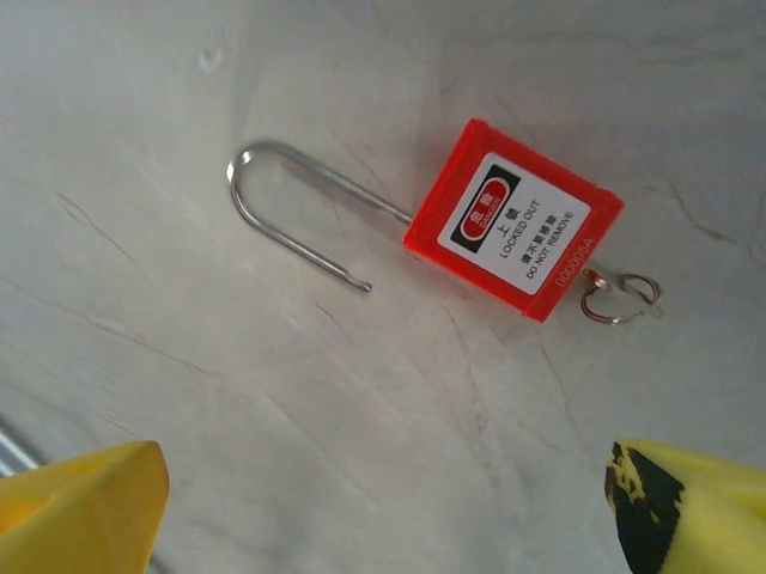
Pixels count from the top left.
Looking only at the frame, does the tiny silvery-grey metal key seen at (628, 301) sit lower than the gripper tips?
no
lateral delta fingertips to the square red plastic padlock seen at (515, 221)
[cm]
right: 3.4
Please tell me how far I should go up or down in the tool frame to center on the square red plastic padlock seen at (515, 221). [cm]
up: 3.4
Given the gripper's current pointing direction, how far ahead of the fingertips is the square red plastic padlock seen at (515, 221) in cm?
5.0
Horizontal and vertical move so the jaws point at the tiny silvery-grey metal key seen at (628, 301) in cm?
right: 7.6, up: 0.5
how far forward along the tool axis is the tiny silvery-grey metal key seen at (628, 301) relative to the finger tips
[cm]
6.0
